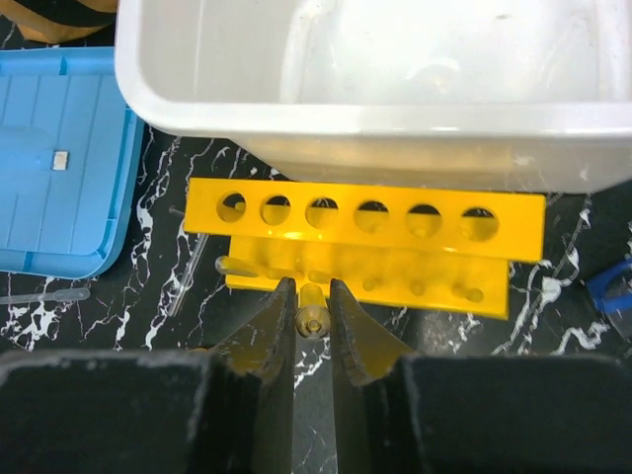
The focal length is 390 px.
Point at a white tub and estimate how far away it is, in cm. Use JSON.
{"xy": [468, 94], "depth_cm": 32.3}
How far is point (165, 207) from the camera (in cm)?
37.9
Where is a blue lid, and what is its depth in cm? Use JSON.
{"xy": [71, 133], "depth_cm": 40.5}
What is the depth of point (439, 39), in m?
0.33
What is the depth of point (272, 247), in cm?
33.4
